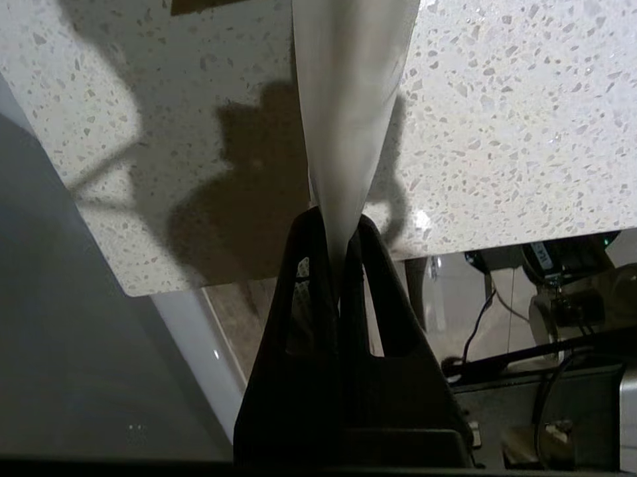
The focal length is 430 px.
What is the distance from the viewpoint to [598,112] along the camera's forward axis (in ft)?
0.661

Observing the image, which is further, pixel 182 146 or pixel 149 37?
pixel 182 146

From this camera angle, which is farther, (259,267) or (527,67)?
(259,267)

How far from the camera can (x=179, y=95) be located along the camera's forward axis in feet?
0.655

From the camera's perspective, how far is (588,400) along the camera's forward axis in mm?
331

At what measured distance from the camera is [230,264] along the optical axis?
254 millimetres

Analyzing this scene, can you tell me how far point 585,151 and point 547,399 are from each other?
206mm

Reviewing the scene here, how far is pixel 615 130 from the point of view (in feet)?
0.676

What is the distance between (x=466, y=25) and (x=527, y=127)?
56 mm

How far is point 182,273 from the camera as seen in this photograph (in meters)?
0.259

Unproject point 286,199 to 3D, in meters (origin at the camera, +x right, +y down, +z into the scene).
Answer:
(-0.017, -0.021, 0.229)

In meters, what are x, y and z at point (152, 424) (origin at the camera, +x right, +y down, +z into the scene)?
(-0.491, 0.549, 1.232)

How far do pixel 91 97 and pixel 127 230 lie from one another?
0.248 ft

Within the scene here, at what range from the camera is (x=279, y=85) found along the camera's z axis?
0.197 meters

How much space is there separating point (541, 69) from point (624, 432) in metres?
0.295

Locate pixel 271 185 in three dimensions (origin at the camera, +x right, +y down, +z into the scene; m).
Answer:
(-0.025, -0.028, 0.225)

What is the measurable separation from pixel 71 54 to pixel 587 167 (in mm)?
250

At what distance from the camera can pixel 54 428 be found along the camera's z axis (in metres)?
1.046

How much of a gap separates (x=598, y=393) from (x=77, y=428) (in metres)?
1.214

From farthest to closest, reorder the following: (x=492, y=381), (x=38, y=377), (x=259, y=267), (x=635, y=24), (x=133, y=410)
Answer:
1. (x=133, y=410)
2. (x=38, y=377)
3. (x=492, y=381)
4. (x=259, y=267)
5. (x=635, y=24)

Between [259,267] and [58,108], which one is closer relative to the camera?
[58,108]

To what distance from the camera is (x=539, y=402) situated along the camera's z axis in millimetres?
339

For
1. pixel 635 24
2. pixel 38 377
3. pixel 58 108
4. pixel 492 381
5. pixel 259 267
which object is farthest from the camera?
pixel 38 377
